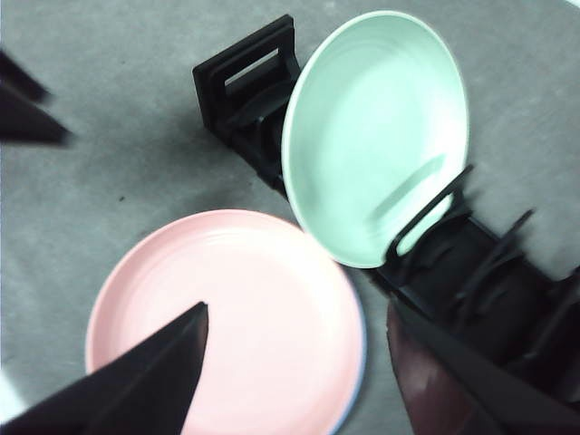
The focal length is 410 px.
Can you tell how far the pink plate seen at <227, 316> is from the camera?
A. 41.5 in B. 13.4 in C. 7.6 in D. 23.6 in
B
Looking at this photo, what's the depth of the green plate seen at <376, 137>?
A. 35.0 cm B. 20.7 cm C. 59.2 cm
A
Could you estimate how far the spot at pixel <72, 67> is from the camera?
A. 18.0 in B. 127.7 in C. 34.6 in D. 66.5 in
A
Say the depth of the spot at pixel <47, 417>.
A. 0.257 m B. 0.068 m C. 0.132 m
B
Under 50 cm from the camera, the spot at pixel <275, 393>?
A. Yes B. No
A
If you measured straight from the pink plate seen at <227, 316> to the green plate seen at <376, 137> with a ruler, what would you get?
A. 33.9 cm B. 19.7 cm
B
